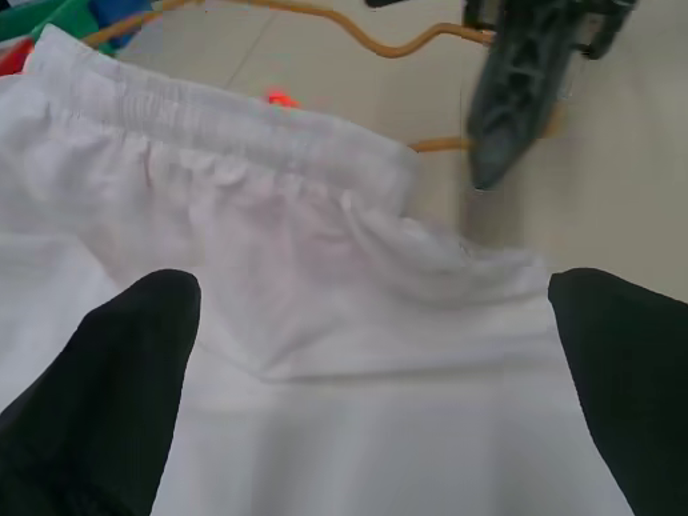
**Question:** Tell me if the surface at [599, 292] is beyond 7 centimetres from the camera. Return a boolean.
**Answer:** True

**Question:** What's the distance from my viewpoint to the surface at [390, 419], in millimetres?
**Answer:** 196 millimetres.

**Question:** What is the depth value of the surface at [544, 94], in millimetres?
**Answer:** 172 millimetres.

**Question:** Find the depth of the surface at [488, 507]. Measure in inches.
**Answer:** 6.6 inches.

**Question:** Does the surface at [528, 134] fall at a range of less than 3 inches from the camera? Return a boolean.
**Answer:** False

